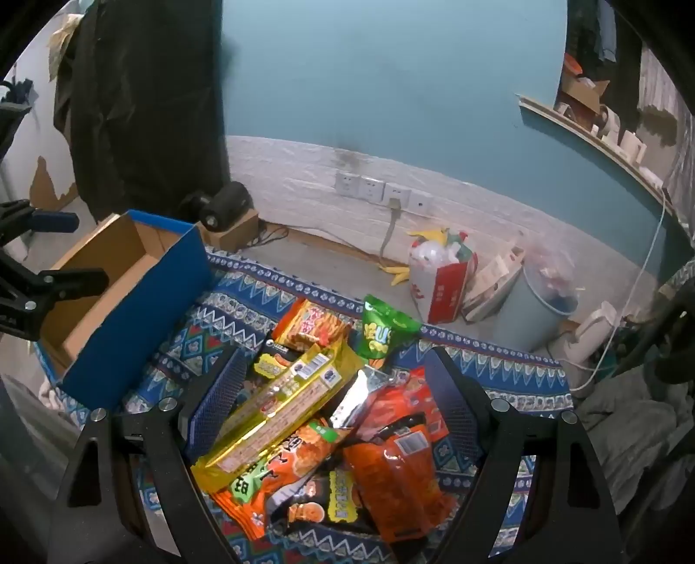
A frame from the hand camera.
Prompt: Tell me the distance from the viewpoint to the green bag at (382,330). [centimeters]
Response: 31.1 centimeters.

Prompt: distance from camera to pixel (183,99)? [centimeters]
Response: 63.8 centimeters.

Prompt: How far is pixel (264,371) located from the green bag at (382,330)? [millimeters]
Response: 152 millimeters.

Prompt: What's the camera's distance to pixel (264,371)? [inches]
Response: 12.0 inches.

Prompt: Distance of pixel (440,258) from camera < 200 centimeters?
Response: Yes.

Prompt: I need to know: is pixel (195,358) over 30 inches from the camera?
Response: No.

